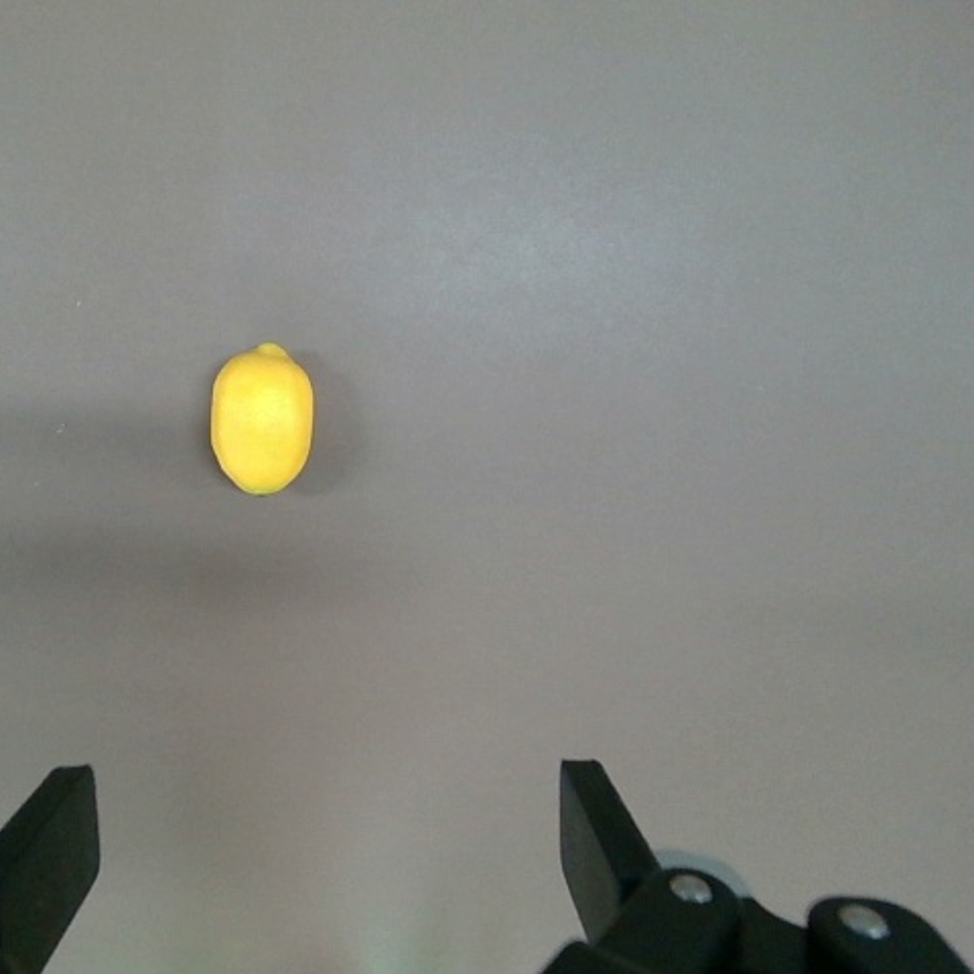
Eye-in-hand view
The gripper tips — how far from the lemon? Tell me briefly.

The lemon lies roughly 32.5 cm from the fingertips.

